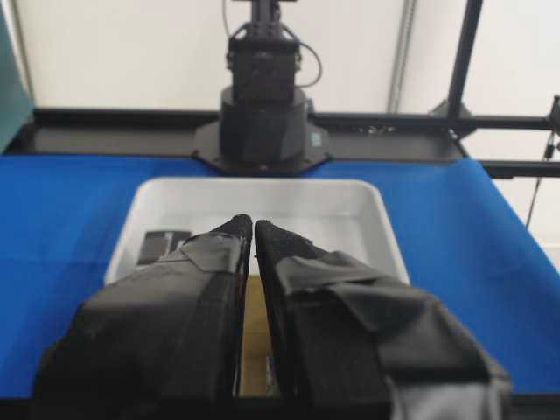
(1) what depth is the black frame rail at pixel (x=395, y=122) at
A rough figure will do. Say it as you would aloud.
Solution: Nine hundred thirty-eight millimetres.
(2) Which is farther out, the surface at (x=443, y=290) or the surface at (x=46, y=126)?
Solution: The surface at (x=46, y=126).
(3) How far off is the black frame rail at pixel (x=395, y=122) from the surface at (x=46, y=126)? A rough figure will do. Say it as you would aloud.
Solution: Five hundred seventy-nine millimetres.
(4) Find out if the surface at (x=204, y=104) is farther than 600 millimetres from the camera
Reply YES or NO.
Solution: YES.
(5) How far back from the lens is the surface at (x=20, y=169)? A rough figure will do. Say it as you would aloud.
Solution: Seven hundred seventy-nine millimetres.
